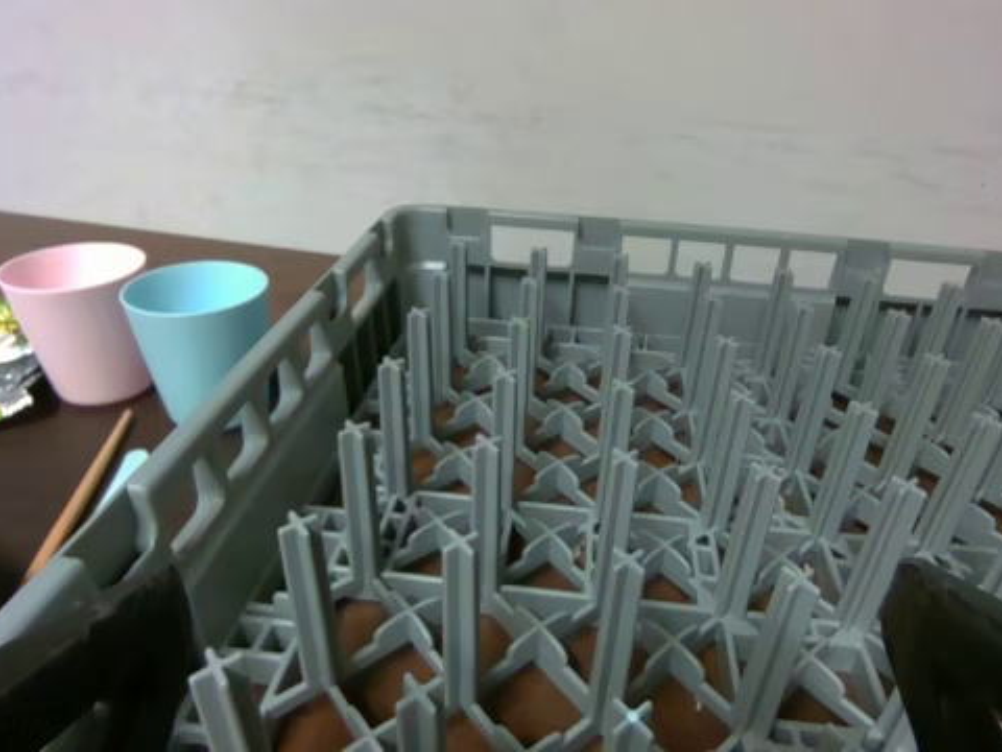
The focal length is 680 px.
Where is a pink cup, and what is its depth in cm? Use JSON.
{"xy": [61, 299], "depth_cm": 36.7}
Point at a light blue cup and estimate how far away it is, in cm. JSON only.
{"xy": [201, 320], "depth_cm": 35.5}
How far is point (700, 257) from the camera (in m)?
0.56
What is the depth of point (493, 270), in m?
0.51
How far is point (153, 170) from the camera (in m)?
0.67
